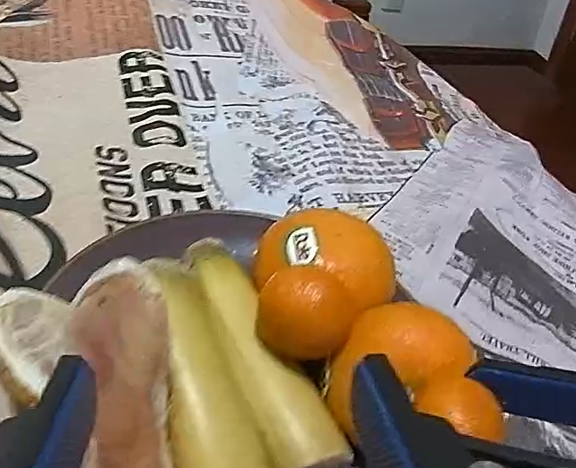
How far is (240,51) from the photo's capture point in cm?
50.5

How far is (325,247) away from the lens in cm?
23.5

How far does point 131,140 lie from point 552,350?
0.31 meters

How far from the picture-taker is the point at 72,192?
0.32 meters

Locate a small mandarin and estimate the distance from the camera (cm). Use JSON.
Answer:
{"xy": [302, 312], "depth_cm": 19.7}

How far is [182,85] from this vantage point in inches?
17.38

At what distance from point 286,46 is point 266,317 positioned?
0.40 metres

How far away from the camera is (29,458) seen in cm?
7.8

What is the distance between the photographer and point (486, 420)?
0.535 ft

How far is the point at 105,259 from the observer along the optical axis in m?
0.26

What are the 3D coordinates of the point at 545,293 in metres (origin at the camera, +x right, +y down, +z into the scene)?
(0.168, 0.038, 0.330)

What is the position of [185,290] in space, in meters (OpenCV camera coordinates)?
(-0.038, 0.021, 0.203)

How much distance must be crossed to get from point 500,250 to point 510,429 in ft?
0.46

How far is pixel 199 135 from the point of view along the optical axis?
407 mm

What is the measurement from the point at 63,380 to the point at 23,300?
12.9 centimetres

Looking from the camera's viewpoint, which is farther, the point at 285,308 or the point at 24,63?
the point at 24,63

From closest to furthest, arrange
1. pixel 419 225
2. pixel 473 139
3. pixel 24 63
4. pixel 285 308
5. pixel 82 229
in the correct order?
pixel 285 308 < pixel 82 229 < pixel 419 225 < pixel 24 63 < pixel 473 139

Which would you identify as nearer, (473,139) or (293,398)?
(293,398)
